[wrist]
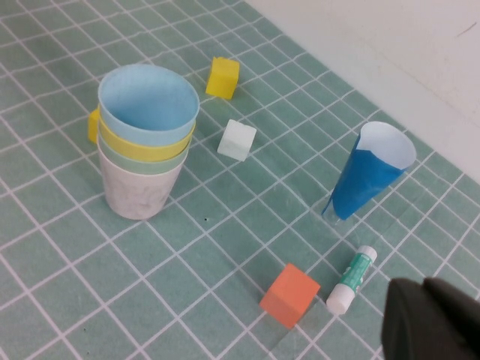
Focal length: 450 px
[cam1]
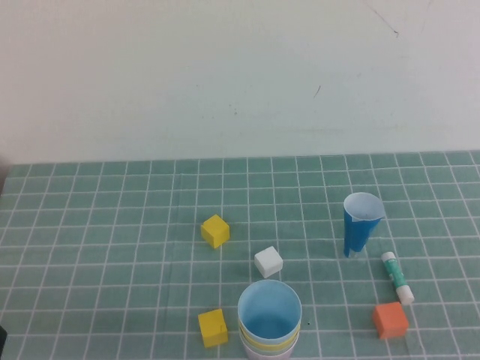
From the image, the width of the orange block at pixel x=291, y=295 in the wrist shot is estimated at 3.6 cm.
